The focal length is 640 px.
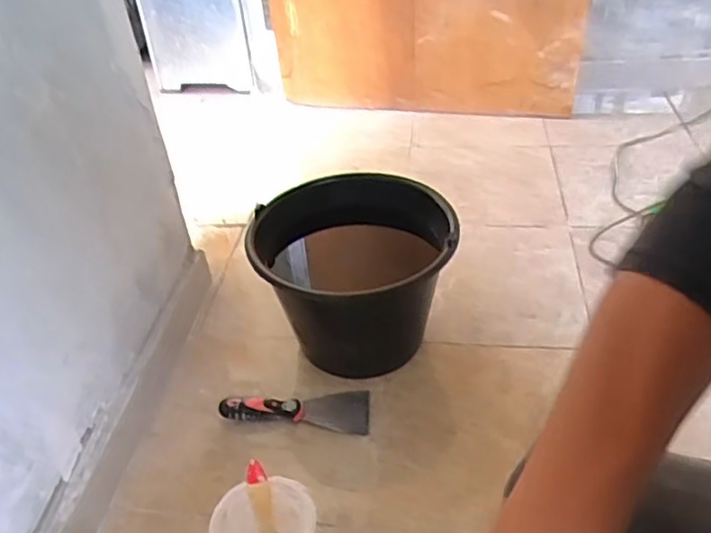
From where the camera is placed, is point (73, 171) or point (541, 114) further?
point (541, 114)

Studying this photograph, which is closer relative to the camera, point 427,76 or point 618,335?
point 618,335

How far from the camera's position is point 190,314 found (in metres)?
0.97

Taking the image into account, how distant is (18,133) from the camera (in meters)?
0.62

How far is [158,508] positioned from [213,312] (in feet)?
1.09

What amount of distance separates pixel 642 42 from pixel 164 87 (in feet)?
4.13

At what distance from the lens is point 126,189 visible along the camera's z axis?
809mm

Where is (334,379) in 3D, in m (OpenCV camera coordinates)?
(-0.029, 0.156, 0.880)

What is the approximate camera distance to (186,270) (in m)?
0.97

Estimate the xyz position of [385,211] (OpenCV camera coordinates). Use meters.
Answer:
(0.044, -0.081, 0.927)

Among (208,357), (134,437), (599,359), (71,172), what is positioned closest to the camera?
(599,359)

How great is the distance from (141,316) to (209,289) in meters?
0.18

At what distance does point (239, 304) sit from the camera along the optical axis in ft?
3.38

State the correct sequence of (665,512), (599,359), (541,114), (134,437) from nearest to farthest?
(599,359) < (665,512) < (134,437) < (541,114)

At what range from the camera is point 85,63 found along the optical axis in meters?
0.70

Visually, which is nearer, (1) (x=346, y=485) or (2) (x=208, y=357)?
(1) (x=346, y=485)

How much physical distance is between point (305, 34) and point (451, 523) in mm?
1103

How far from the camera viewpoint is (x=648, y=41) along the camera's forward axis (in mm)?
1392

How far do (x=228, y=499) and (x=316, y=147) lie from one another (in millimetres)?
981

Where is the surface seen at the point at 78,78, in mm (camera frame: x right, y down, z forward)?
(-301, -204, 691)

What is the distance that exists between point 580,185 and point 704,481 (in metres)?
0.86

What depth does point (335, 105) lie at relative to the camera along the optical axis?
59.54 inches

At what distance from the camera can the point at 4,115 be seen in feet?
1.96
